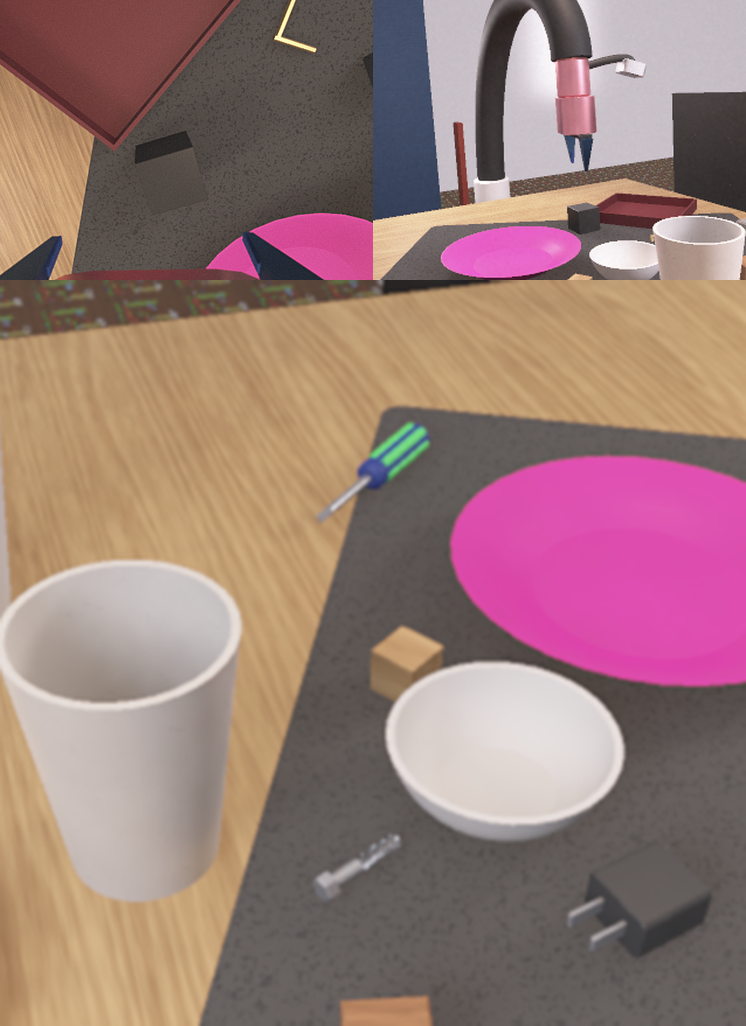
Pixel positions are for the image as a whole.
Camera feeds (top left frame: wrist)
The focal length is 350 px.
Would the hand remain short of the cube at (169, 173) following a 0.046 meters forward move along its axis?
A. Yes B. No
A
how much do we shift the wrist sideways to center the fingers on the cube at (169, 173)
Right: 1.3 centimeters.
